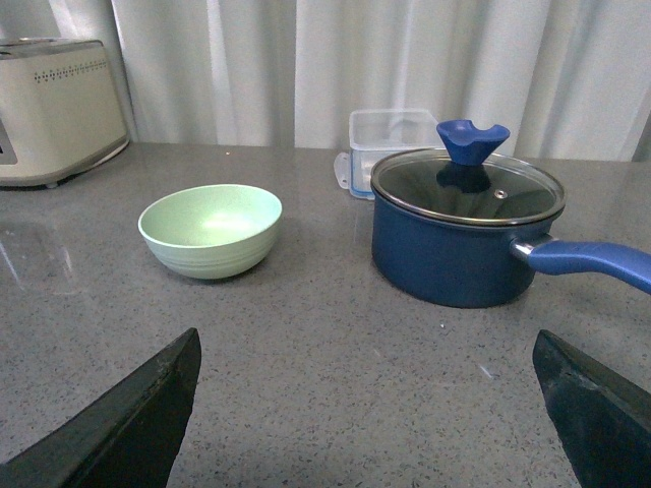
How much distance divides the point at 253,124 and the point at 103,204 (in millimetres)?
309

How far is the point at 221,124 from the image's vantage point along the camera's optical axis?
2.426 ft

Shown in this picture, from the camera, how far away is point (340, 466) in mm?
226

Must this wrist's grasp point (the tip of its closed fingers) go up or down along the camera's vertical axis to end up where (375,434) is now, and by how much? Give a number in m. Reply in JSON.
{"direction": "down", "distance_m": 0.089}

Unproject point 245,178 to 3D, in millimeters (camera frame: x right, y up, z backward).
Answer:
(-122, 107, -615)

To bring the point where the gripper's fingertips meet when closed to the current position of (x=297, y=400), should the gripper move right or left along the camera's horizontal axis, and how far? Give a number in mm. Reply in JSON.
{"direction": "left", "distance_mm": 26}

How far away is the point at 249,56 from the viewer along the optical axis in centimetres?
67.0

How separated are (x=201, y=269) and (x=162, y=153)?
0.46 metres

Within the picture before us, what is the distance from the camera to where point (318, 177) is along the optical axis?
612 mm

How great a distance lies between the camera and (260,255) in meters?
0.38

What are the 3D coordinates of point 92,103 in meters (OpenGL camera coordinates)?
(-0.364, 0.227, -0.625)

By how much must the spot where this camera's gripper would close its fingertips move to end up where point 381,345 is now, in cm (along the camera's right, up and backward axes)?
(3.5, -5.1, -20.8)

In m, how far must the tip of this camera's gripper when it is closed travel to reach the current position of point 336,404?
0.18

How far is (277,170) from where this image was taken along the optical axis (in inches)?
25.35

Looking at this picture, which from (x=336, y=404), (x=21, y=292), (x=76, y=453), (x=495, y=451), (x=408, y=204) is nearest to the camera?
(x=76, y=453)

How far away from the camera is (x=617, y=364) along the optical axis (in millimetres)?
292

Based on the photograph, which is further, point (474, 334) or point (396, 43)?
point (396, 43)

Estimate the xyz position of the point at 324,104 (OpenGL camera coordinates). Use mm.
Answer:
(-2, 250, -698)

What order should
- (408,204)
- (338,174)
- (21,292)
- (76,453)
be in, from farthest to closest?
1. (338,174)
2. (21,292)
3. (408,204)
4. (76,453)

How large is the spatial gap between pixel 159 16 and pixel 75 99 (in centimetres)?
19.3

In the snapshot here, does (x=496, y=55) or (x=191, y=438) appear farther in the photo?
(x=496, y=55)

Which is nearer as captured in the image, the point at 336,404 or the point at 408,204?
the point at 336,404

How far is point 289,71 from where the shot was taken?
690mm

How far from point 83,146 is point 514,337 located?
25.04 inches

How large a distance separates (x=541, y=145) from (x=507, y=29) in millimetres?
213

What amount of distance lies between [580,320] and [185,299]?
335 millimetres

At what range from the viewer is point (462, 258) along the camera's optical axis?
0.32 meters
